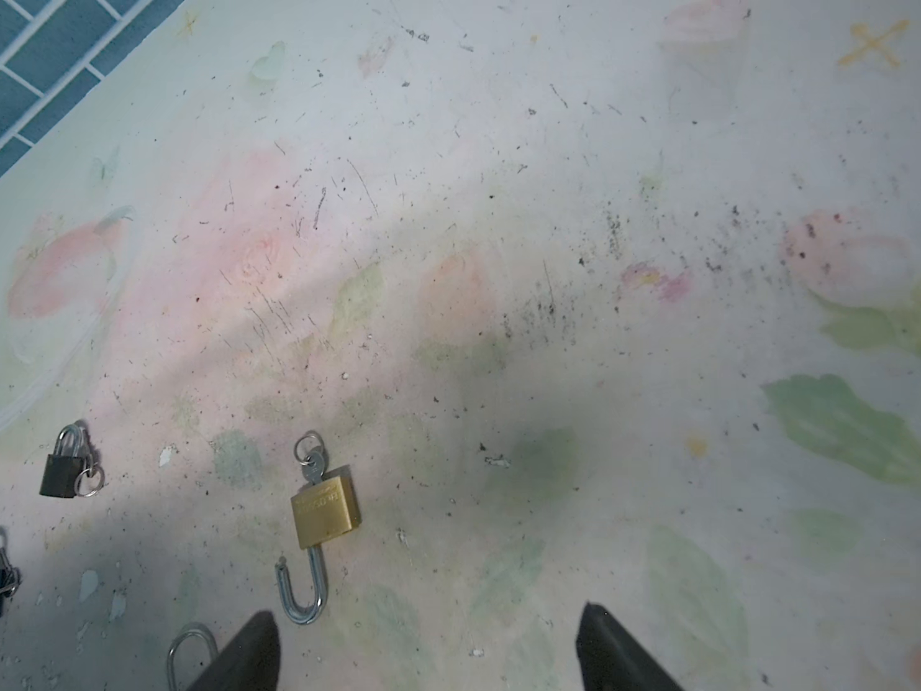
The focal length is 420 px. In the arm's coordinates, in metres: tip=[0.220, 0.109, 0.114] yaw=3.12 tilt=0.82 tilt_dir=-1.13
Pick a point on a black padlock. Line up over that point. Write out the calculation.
Black padlock: at (67, 462)
Going straight down, the gripper lands at: (518, 567)
Offset right in the picture ≈ -0.325 m
Offset up in the picture ≈ 0.054 m
Picture right, in the arm's axes = (cos(yaw), sin(yaw)) = (cos(3.12), sin(3.12)) = (-1.000, 0.022)
Picture up, in the arm's axes = (-sin(yaw), cos(yaw)) = (-0.022, -1.000)
Move = offset right × picture right + offset up × picture up = -0.325 × (-1.000, 0.022) + 0.054 × (-0.022, -1.000) = (0.324, -0.061) m
Target = tip + move = (0.220, 0.109) + (0.324, -0.061) = (0.544, 0.048) m
Distance to move = √(0.324² + (-0.061)²) = 0.330 m
Lined up already (within 0.02 m)? 0.330 ≥ 0.02, so no
